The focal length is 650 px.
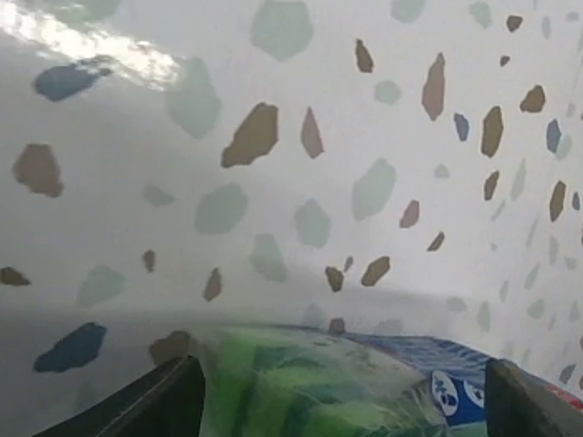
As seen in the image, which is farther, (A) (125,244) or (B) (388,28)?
(B) (388,28)

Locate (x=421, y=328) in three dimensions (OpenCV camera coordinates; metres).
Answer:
(0.048, 0.041, 0.233)

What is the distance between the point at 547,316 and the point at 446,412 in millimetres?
187

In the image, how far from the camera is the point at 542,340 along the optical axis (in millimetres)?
306

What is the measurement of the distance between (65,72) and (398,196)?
0.110m

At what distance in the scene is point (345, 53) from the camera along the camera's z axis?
18.0cm

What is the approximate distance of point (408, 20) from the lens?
0.637 ft

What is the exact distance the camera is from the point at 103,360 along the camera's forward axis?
0.151 meters

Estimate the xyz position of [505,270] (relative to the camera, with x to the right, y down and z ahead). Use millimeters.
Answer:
(91, 22, 266)

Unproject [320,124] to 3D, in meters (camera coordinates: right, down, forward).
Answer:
(0.008, -0.025, 0.180)

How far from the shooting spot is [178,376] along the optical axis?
13.1 cm

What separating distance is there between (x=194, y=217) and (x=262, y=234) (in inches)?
0.86

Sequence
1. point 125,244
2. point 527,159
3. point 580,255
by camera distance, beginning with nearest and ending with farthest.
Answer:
point 125,244
point 527,159
point 580,255

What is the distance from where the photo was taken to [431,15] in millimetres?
201

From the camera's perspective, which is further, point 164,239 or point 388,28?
point 388,28

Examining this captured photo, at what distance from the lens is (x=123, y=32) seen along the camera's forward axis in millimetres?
139

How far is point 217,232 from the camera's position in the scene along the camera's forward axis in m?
0.165

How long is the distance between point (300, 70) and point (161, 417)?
0.310 ft

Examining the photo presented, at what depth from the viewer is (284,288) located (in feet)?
0.601

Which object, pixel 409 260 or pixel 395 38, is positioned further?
pixel 409 260

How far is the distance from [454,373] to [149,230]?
8.7 centimetres

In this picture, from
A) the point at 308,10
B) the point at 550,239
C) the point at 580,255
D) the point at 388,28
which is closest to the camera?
the point at 308,10
